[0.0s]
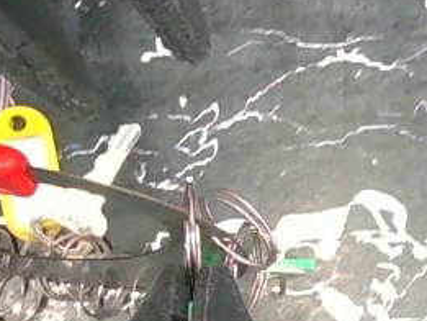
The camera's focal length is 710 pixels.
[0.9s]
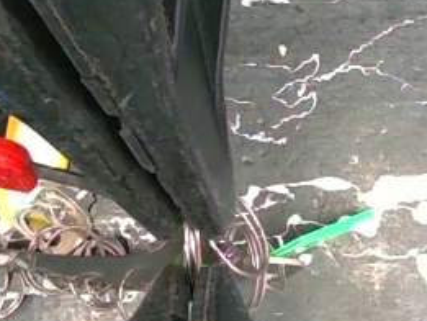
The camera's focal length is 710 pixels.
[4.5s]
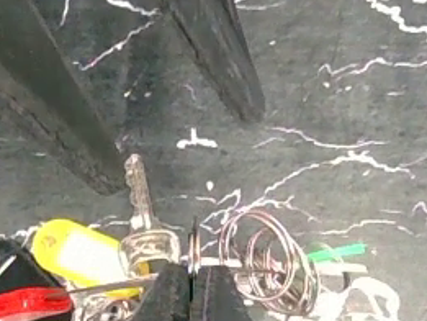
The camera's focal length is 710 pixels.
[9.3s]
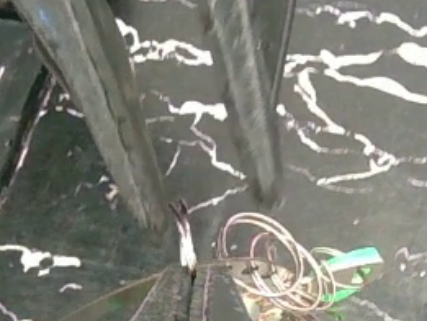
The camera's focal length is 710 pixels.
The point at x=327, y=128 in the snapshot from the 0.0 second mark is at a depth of ten inches.
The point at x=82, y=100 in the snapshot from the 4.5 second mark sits six inches from the camera.
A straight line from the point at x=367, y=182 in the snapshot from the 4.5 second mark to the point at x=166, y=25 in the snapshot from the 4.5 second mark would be four inches long.
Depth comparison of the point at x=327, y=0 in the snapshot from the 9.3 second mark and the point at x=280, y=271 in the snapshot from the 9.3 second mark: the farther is the point at x=327, y=0 in the snapshot from the 9.3 second mark.
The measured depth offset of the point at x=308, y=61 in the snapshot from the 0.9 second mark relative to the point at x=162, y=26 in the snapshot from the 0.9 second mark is six inches.
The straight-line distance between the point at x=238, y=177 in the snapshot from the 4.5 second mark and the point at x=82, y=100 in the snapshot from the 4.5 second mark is six inches.
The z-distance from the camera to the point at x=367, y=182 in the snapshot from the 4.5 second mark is twelve inches.
